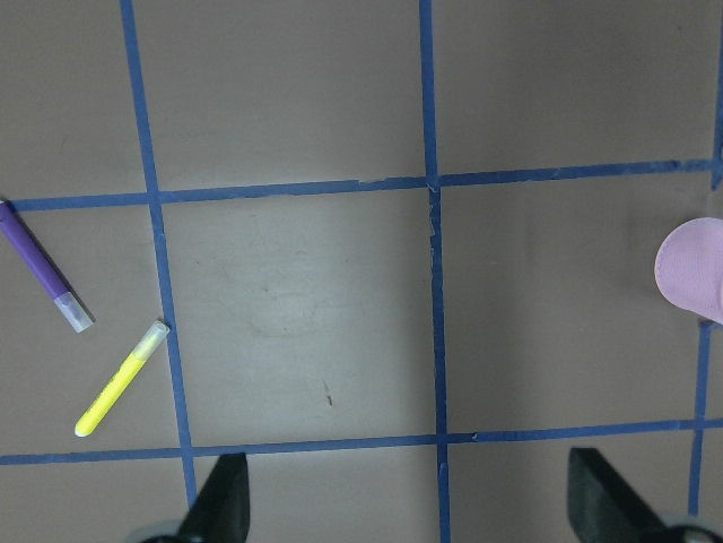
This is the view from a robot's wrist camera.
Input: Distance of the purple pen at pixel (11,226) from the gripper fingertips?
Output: roughly 43.9 cm
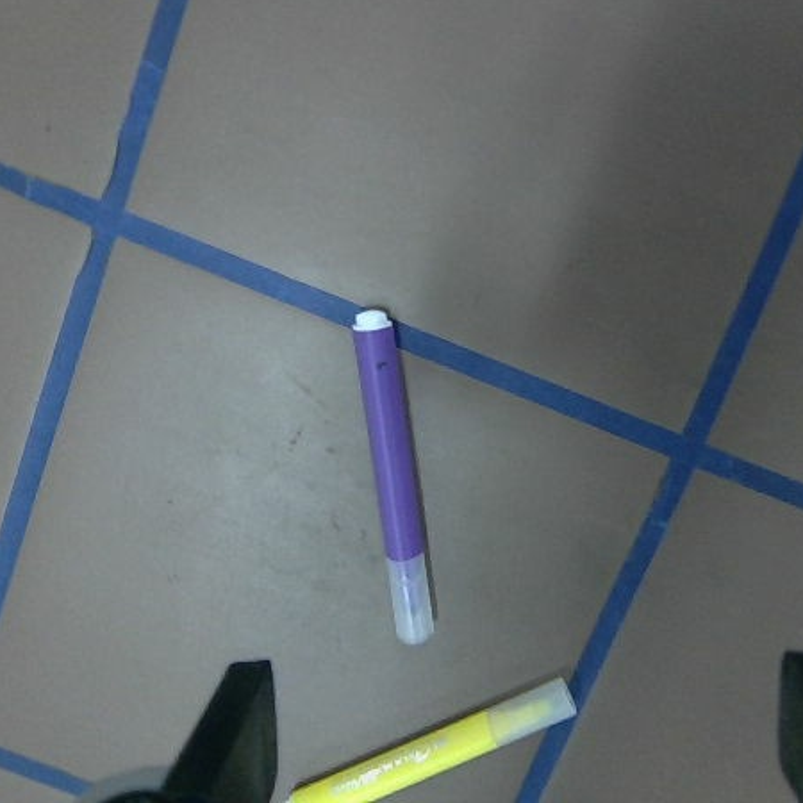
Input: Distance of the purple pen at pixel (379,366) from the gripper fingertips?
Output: roughly 15.8 cm
